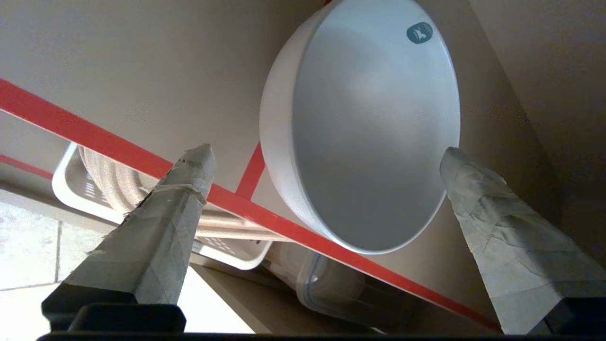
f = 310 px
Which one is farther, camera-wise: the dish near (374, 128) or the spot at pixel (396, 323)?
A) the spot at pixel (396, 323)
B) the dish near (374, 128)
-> A
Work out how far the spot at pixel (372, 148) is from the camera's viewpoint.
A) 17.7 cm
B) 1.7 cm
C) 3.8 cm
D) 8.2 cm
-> A
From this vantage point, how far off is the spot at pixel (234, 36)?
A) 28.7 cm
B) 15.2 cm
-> B
